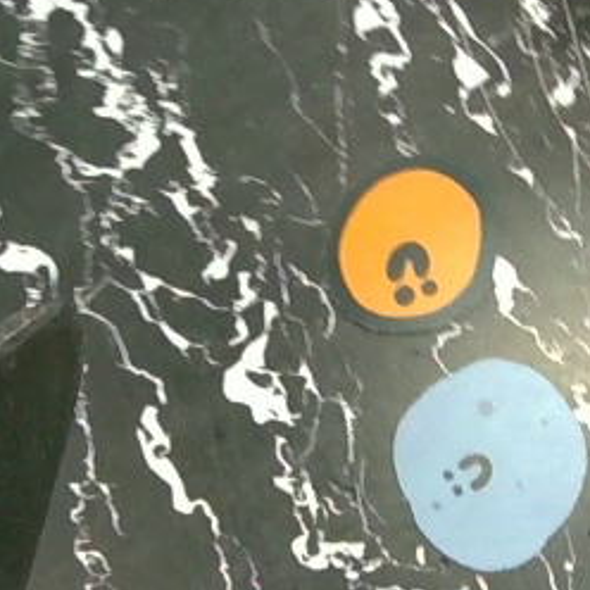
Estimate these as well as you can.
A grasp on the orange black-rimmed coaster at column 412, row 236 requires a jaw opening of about 7.4 centimetres.
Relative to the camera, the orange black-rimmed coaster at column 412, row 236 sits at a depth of 44.6 centimetres.
